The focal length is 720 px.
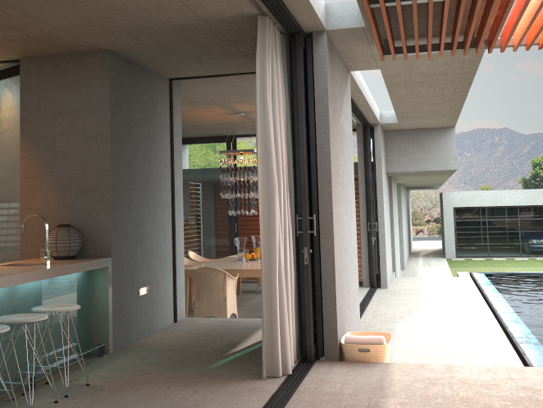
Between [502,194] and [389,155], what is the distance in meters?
16.2

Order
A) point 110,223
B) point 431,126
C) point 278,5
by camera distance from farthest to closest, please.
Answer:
point 431,126, point 110,223, point 278,5

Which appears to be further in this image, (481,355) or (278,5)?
(481,355)

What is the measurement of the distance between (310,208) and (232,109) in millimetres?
5349

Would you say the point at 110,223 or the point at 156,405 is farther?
the point at 110,223

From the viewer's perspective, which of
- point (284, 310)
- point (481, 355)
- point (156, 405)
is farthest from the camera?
point (481, 355)

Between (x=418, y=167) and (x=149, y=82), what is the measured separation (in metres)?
9.06

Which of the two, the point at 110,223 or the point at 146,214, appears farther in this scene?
the point at 146,214

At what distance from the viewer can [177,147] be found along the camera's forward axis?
9.00 metres

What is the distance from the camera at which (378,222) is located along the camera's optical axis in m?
14.7

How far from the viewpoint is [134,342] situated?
7502mm

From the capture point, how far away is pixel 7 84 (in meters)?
7.71

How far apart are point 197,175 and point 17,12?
10738 millimetres

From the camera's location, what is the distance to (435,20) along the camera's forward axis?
6.41m

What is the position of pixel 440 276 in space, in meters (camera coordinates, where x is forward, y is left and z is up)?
(23.08, -5.22, -2.20)

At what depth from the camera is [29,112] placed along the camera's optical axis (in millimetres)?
7207

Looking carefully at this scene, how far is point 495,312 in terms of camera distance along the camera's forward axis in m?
11.3

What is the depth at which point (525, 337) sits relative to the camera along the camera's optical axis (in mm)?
9247

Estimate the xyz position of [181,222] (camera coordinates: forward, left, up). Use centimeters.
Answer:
(910, 113, -22)

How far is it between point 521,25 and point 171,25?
302cm

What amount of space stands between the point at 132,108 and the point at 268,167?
7.63ft

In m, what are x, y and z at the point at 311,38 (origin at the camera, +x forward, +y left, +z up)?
(6.63, -0.37, 1.52)

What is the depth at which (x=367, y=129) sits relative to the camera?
14.6 meters
